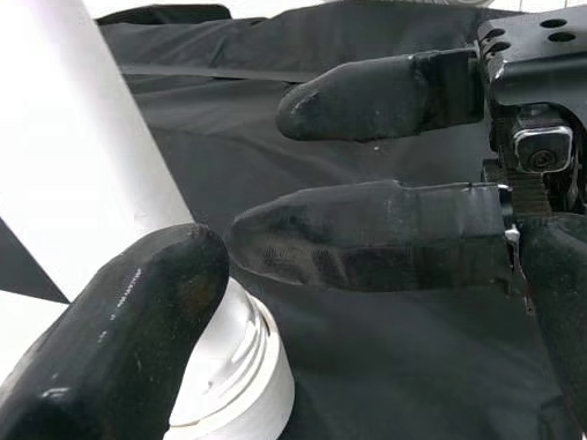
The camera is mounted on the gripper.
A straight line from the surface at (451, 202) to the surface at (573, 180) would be 35 millimetres long.
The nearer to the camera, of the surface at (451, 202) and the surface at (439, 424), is the surface at (451, 202).
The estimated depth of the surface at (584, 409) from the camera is 71 millimetres.
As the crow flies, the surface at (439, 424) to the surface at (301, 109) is 114 millimetres.
